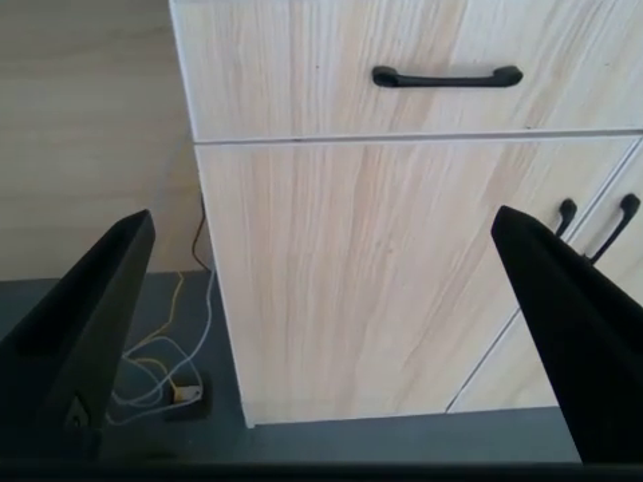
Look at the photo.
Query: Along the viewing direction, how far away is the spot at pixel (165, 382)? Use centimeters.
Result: 114.4 centimeters.
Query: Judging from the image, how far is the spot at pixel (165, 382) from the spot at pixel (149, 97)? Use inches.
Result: Just about 28.6 inches.
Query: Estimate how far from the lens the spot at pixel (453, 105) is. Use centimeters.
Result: Depth: 39.5 centimeters.
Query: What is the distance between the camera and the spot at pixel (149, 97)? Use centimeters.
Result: About 90.2 centimeters.
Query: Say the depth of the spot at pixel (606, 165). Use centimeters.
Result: Around 50.5 centimeters.
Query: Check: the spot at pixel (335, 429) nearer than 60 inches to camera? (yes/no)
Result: Yes.
